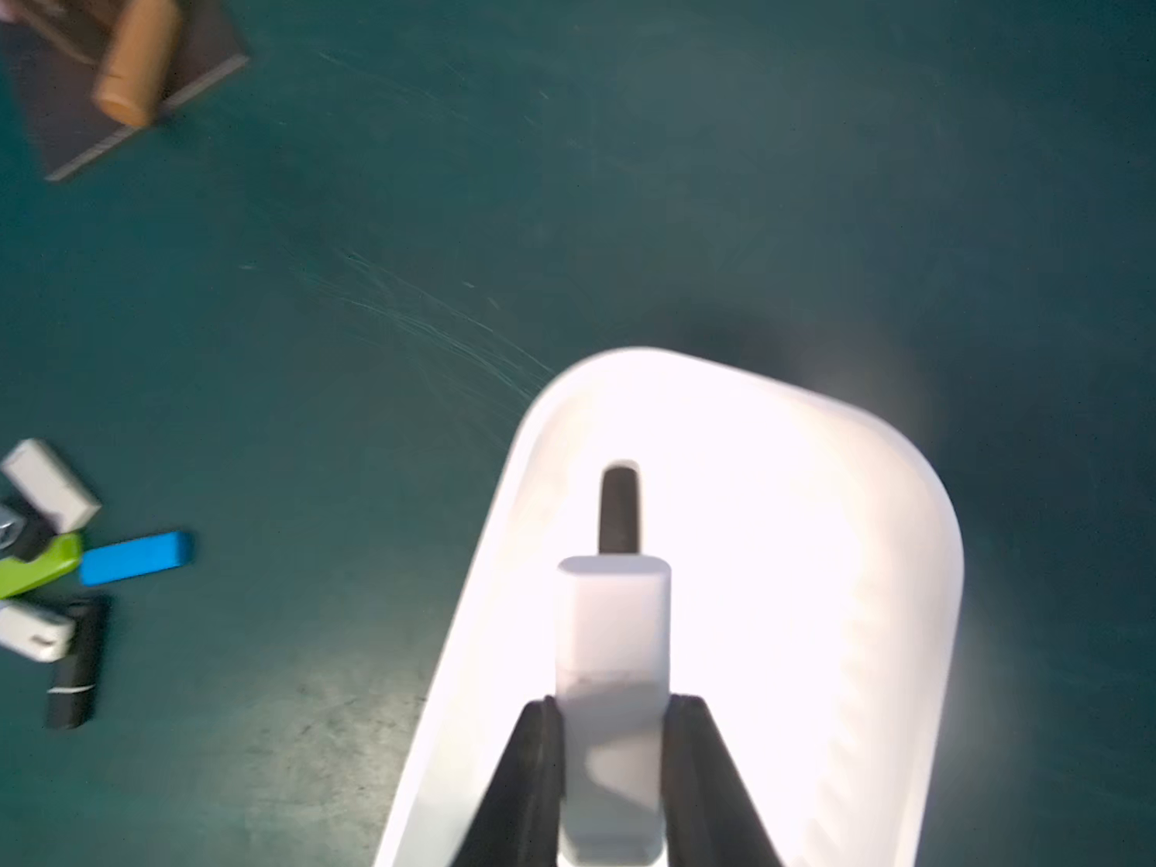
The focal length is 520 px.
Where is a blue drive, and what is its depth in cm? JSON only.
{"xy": [155, 553], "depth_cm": 26.9}
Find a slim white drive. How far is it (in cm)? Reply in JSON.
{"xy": [31, 466], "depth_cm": 28.4}
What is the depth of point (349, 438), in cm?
28.0
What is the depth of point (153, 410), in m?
0.293
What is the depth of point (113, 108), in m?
0.313
